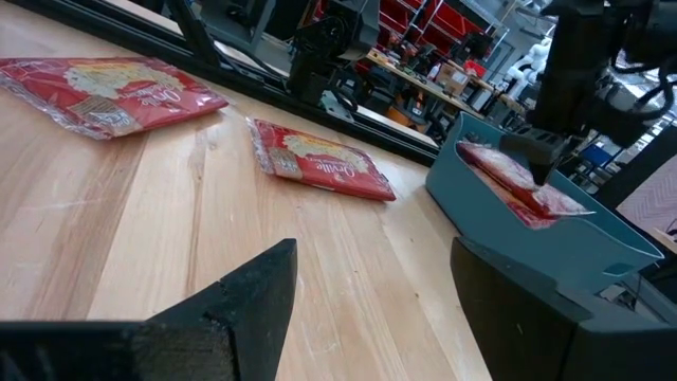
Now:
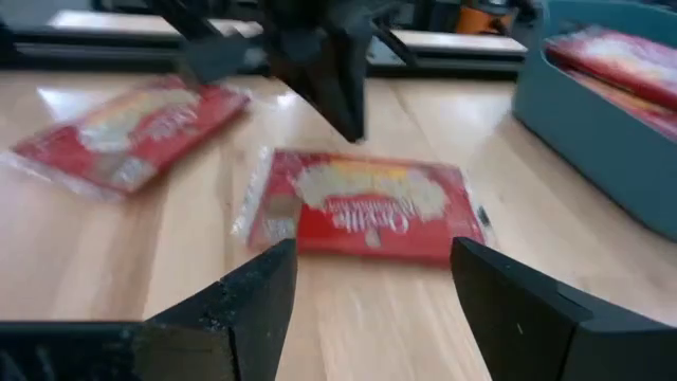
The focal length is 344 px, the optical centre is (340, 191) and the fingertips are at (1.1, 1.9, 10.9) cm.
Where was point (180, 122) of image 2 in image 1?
[165, 98]
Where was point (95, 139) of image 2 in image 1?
[83, 82]
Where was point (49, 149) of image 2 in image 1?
[33, 74]
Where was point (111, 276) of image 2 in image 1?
[83, 200]
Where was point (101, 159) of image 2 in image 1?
[87, 99]
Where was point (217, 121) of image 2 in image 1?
[197, 110]
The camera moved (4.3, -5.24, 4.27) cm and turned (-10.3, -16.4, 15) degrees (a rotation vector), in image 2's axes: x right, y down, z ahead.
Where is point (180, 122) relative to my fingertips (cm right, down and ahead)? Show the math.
Same point in image 1: (165, 98)
Lens distortion: small
With the camera's turn undone = (165, 98) rotated by (10.3, 16.4, -15) degrees = (245, 77)
Parallax in x = 245 − 180 = 65 px
Pixels from centre = 245 − 340 = -95 px
Depth = (focal length × move right − pixels from centre × move ahead) ÷ parallax = (344 × 4.3 − (-95) × 4.27) ÷ 65 = (1479.2 − (-405.65)) ÷ 65 = 1884.85 ÷ 65 = 29.0 cm
Right of the camera = (x − centre x) × depth ÷ focal length = (180 − 340) × 29.0 ÷ 344 = -13.5 cm
Down from the camera = (y − centre y) × depth ÷ focal length = (122 − 191) × 29.0 ÷ 344 = -5.8 cm
Offset = (right, down, depth) − fingertips = (-13.5, -5.8, 29.0) − (1.1, 1.9, 10.9) = (-14.6, -7.7, 18.1) cm
Between the fingers? no
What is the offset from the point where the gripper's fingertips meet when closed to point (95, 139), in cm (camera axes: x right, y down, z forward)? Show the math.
Same point in image 1: (83, 82)
Lens distortion: small
With the camera's turn undone = (83, 82) rotated by (10.3, 16.4, -15) degrees = (179, 87)
Parallax in x = 179 − 95 = 84 px
Pixels from centre = 179 − 340 = -161 px
Depth = (focal length × move right − pixels from centre × move ahead) ÷ parallax = (344 × 4.3 − (-161) × 4.27) ÷ 84 = (1479.2 − (-687.47)) ÷ 84 = 2166.67 ÷ 84 = 25.8 cm
Right of the camera ≈ -18.6 cm
Down from the camera ≈ -4.0 cm
Offset = (right, down, depth) − fingertips = (-18.6, -4.0, 25.8) − (1.1, 1.9, 10.9) = (-19.7, -5.9, 14.9) cm
Between the fingers? no
